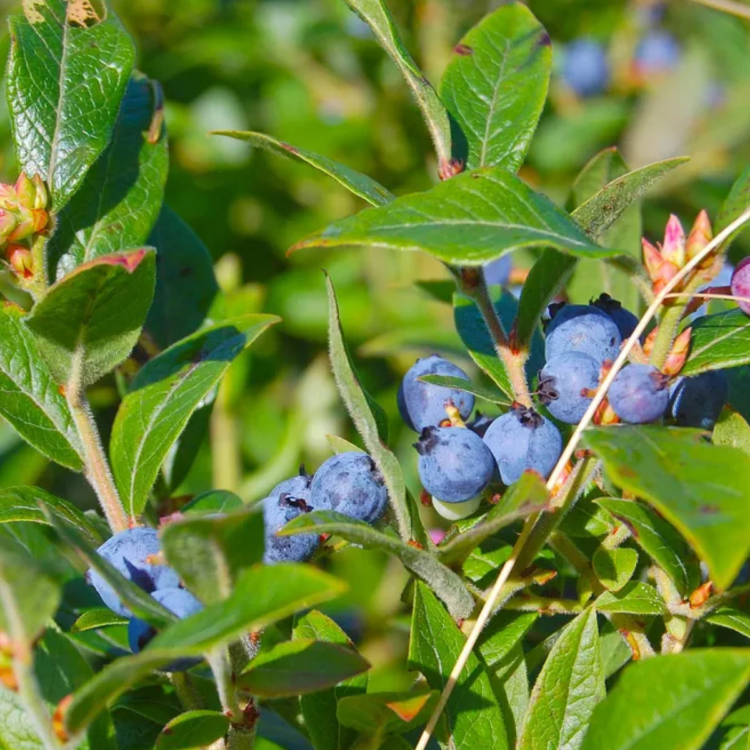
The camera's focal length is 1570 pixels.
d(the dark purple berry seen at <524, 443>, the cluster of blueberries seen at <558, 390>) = 0.8 cm
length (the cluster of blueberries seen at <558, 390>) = 3.7 cm
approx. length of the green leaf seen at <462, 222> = 3.4 cm
